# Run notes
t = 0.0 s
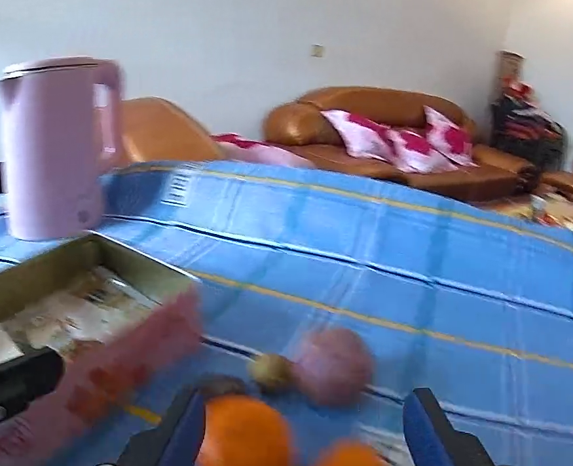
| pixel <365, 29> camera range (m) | 2.78 |
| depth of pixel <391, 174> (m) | 2.13 |
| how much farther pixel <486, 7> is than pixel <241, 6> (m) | 1.11 |
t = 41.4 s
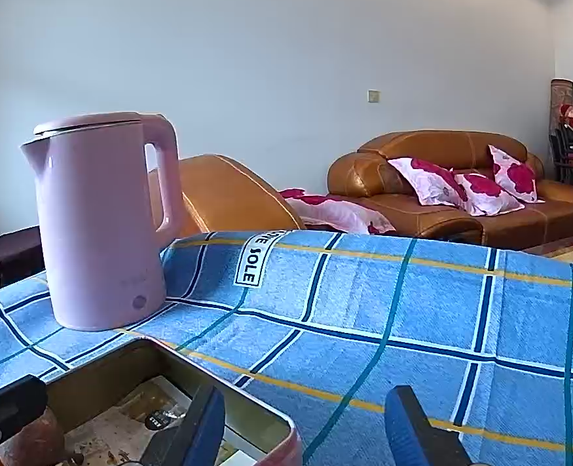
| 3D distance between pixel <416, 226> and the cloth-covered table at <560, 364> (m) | 1.67 |
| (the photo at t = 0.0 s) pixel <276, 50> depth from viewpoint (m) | 2.50 |
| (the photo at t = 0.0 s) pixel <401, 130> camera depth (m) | 2.82 |
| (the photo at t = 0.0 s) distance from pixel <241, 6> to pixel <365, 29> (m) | 1.02 |
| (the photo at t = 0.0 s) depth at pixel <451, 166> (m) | 2.60 |
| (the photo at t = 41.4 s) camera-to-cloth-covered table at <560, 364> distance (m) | 0.25 |
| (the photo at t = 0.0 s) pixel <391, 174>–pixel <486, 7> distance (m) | 2.86 |
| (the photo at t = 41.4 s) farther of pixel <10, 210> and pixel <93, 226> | pixel <10, 210> |
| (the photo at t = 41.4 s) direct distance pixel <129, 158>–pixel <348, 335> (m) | 0.27 |
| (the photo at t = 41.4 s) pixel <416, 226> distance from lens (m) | 1.86 |
